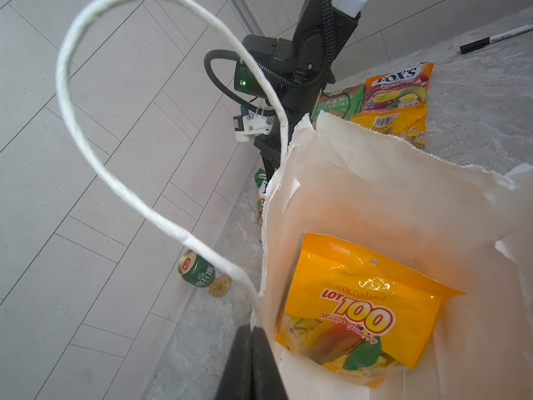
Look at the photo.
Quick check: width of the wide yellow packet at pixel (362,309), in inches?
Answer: I'd say 4.9 in.
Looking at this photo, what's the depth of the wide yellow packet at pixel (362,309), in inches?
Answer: That's 7.8 in.
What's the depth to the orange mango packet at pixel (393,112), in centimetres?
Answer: Somewhere near 49.2 cm.
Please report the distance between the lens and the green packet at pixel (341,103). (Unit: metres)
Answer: 0.628 m or so.
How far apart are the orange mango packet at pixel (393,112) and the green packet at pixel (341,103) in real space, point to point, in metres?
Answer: Somewhere around 0.162 m.
